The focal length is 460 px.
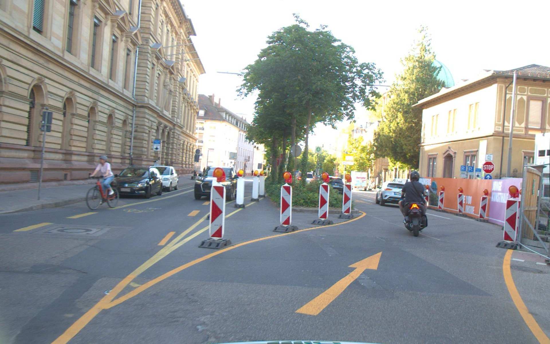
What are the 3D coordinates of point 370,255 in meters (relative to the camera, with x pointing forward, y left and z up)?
(8.72, -1.72, -1.56)

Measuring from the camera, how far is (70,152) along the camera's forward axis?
77.9 ft

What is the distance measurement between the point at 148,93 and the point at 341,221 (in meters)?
25.9

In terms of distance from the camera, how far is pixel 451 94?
4634 cm

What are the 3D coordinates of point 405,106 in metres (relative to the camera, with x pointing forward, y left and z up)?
(55.62, -15.13, 7.20)

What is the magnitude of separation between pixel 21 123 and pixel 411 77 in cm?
4638

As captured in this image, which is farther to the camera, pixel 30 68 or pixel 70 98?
pixel 70 98

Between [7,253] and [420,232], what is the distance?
30.7ft

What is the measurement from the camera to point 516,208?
1191 centimetres

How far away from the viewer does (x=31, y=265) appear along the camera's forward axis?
688 centimetres

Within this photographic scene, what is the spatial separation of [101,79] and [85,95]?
275 centimetres

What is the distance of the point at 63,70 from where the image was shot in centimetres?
2197

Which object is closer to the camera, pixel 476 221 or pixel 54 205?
pixel 54 205

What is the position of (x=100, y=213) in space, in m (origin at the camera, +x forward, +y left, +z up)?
(14.25, 5.51, -1.31)

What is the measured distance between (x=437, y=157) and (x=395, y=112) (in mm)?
9511

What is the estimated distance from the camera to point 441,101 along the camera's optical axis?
4896 cm

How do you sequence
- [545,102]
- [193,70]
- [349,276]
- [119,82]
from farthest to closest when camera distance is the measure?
[193,70], [545,102], [119,82], [349,276]

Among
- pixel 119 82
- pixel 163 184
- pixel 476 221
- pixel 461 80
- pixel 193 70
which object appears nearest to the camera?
pixel 476 221

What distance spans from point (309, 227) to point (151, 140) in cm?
2802

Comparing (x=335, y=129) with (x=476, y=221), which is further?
(x=335, y=129)

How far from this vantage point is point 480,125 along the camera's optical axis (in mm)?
40182

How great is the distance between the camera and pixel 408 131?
5541 centimetres

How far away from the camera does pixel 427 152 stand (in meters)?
49.7
